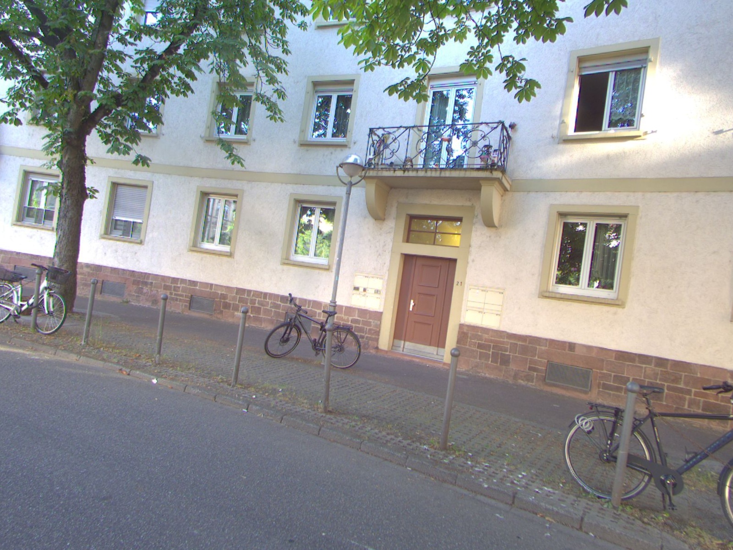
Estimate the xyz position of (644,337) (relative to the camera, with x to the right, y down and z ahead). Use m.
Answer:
(4.89, 1.05, 8.00)

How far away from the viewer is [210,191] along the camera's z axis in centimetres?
1263

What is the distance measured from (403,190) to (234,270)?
16.6ft

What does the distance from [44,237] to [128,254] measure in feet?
9.49

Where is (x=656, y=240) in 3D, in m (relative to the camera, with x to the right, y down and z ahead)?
(5.13, -0.58, 8.08)

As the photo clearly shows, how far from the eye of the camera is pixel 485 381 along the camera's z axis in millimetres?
8855

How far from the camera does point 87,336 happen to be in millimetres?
7167

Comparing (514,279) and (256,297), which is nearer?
(514,279)

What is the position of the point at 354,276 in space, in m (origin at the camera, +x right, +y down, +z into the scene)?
(-0.30, 0.04, 10.97)

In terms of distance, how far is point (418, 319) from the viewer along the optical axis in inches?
410

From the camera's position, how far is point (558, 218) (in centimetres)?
897

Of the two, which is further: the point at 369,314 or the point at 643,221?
the point at 369,314

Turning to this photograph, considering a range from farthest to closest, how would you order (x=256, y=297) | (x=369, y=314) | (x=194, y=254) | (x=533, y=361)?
1. (x=194, y=254)
2. (x=256, y=297)
3. (x=369, y=314)
4. (x=533, y=361)

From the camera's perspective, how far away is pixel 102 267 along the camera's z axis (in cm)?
1321

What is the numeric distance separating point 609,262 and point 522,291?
1.73m

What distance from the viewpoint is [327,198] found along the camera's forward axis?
37.4ft

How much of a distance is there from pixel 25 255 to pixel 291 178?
875 cm

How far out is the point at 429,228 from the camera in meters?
12.2

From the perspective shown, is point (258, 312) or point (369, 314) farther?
point (258, 312)

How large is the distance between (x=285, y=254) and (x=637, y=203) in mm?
7865

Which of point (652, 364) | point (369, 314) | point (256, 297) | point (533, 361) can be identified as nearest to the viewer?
point (652, 364)

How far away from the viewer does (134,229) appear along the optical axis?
43.9ft

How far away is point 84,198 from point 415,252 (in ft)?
24.1
